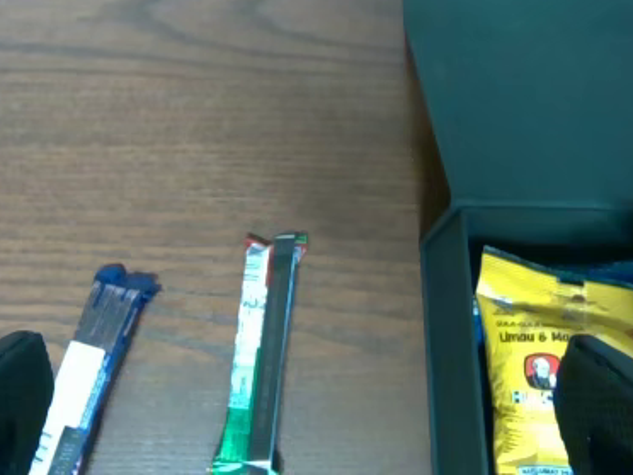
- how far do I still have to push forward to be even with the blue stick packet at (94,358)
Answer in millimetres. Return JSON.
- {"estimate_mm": 159}
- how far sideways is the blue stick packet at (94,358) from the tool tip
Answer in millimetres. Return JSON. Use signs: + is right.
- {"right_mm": -114}
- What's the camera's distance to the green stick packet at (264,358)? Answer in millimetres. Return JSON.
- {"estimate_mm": 310}
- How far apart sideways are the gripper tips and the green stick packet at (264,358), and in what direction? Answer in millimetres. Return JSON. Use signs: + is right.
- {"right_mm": -19}
